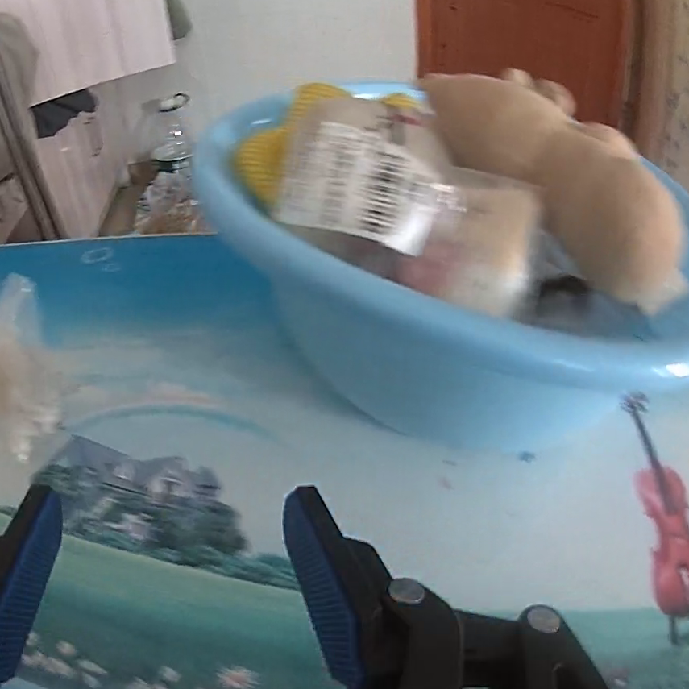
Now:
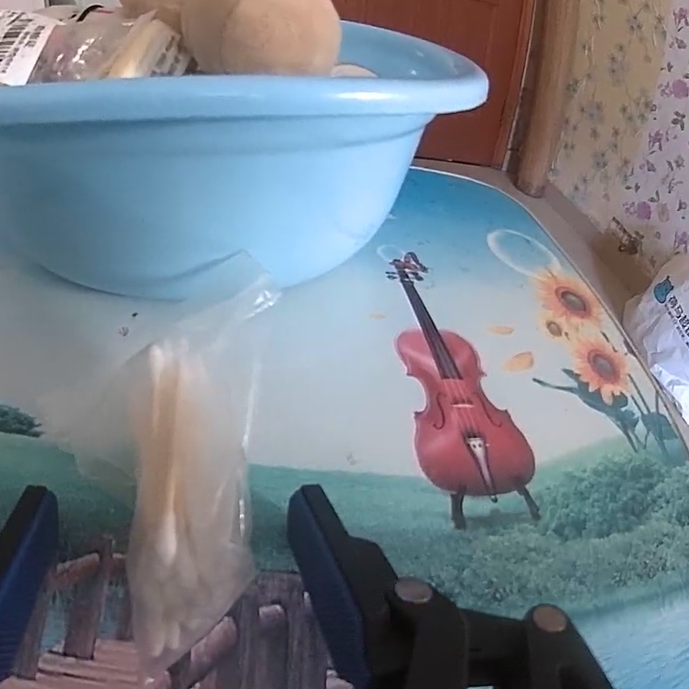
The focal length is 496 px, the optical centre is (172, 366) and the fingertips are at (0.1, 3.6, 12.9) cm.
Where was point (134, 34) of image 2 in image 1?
[505, 201]
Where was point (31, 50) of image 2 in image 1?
[418, 207]
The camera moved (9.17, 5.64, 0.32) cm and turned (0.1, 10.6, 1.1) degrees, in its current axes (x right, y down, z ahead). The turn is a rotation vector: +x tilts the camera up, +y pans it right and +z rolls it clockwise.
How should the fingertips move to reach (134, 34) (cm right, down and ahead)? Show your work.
In image 1: (505, 201)
Lens distortion: too large to triangulate
Depth by eye ≈ 13.3 cm
Right of the camera ≈ -1.2 cm
Down from the camera ≈ -10.7 cm
Offset = (right, down, depth) − fingertips = (-1.2, -10.7, 13.3) − (0.1, 3.6, 12.9) = (-1.3, -14.3, 0.4) cm
Between the fingers? no
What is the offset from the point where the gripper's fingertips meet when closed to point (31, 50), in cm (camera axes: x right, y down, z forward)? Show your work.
In image 1: (418, 207)
Lens distortion: too large to triangulate
Depth by eye ≈ 13.3 cm
Right of the camera ≈ -4.6 cm
Down from the camera ≈ -10.3 cm
Offset = (right, down, depth) − fingertips = (-4.6, -10.3, 13.3) − (0.1, 3.6, 12.9) = (-4.7, -13.9, 0.4) cm
Between the fingers? no
